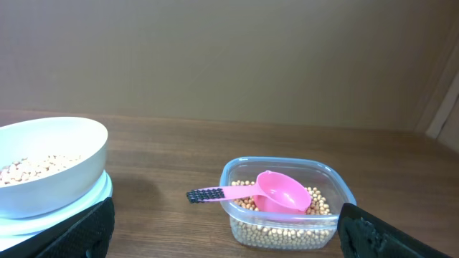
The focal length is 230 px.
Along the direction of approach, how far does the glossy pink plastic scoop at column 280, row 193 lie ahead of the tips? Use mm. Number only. 184
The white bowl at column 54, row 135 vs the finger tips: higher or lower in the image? higher
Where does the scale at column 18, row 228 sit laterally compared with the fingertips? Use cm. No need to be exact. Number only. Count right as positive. -23
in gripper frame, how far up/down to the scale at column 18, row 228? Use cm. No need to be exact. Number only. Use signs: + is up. -13
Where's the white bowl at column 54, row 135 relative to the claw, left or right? left
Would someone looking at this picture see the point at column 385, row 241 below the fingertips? yes
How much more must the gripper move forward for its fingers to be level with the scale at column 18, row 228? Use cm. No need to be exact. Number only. 11
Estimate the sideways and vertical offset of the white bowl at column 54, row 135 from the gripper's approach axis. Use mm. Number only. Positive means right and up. -269, -87
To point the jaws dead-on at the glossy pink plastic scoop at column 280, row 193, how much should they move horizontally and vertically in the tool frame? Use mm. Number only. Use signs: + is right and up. 72, -144
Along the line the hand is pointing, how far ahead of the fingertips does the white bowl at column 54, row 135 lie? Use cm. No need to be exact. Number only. 25
